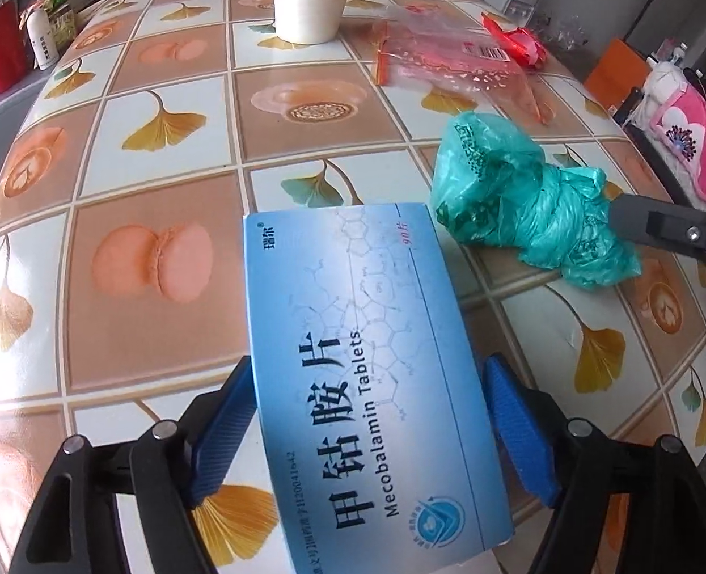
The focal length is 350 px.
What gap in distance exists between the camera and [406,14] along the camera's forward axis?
0.254 metres

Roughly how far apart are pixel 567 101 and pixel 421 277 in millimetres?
300

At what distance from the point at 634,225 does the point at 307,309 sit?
0.411ft

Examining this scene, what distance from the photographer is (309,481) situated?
81 millimetres

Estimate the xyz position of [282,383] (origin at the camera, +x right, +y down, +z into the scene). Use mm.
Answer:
(-19, 26, 91)

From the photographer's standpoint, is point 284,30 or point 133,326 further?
point 284,30

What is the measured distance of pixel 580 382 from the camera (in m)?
0.144

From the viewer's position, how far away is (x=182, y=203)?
150mm

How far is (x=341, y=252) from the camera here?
0.361 feet

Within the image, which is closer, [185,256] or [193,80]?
[185,256]

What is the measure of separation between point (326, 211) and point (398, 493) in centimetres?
9.0

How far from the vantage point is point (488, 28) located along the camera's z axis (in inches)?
9.78

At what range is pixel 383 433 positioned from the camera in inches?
3.50

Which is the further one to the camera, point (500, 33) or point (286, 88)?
point (500, 33)

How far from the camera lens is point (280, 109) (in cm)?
18.8

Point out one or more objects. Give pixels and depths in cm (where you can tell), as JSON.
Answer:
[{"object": "red container", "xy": [3, 46]}, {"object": "green bag", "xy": [520, 206], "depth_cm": 13.9}, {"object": "blue tablet box", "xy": [372, 382], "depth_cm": 9.5}]

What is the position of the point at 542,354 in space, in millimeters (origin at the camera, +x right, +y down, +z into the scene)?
(90, 33, 147)

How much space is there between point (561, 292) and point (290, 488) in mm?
163
